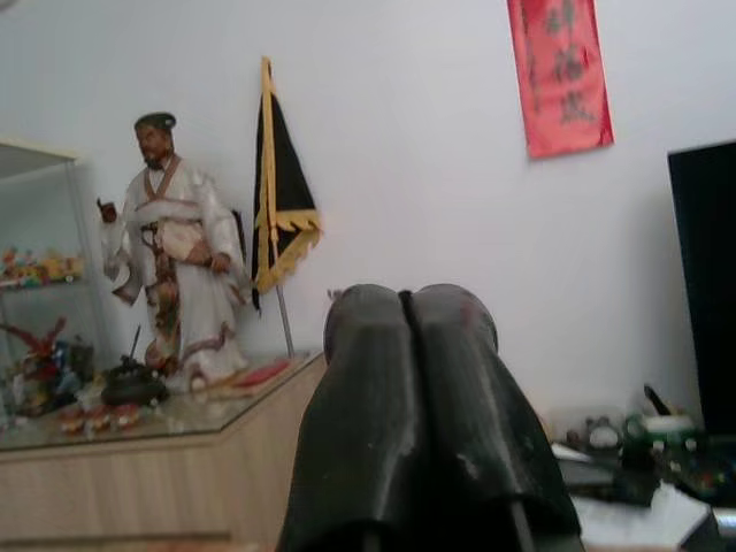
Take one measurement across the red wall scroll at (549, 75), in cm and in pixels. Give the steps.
True size ~ 19.1 cm
Edges: (518, 80), (602, 69)
Size in pixels = sqrt((602 - 518)**2 + (80 - 69)**2) = 85 px
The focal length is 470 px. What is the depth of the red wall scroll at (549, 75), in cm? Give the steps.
Distance from the camera = focal length * true size / size in pixels = 470 * 19.1 / 85 = 105.6 cm
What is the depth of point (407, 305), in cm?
8.8
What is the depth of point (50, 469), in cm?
80.4
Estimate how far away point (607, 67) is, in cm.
107.8
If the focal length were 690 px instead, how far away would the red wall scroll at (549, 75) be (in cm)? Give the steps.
Distance from the camera = focal length * true size / size in pixels = 690 * 19.1 / 85 = 155.0 cm
